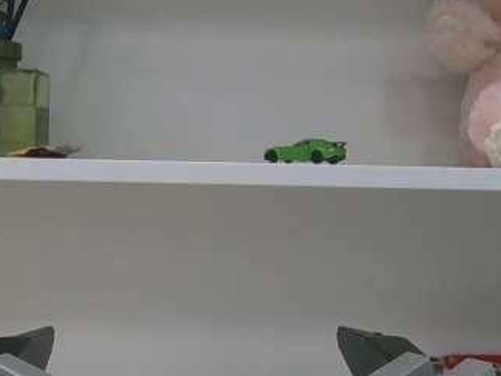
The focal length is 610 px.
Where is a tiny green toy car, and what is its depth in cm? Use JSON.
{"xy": [309, 151], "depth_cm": 59.2}
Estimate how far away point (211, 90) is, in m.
0.736
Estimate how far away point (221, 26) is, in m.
0.731
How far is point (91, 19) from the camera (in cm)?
73.1
